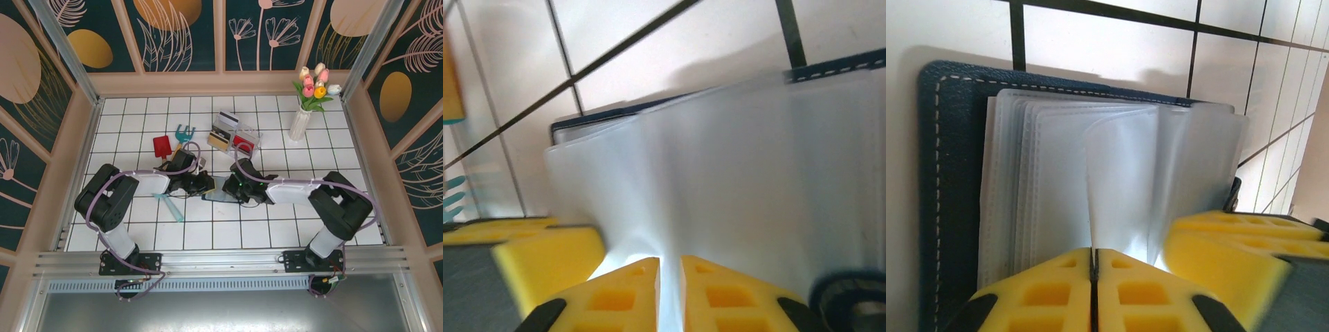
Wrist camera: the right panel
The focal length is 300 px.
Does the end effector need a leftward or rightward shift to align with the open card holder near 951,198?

Left.

